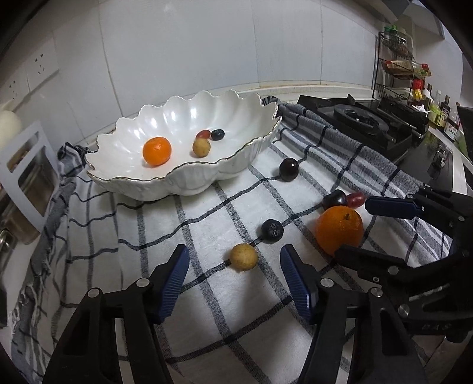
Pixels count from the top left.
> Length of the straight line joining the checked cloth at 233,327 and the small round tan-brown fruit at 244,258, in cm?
6 cm
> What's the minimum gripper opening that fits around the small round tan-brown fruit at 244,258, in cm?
2 cm
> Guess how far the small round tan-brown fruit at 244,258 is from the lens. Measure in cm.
14 cm
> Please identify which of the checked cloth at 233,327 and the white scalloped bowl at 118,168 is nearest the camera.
The checked cloth
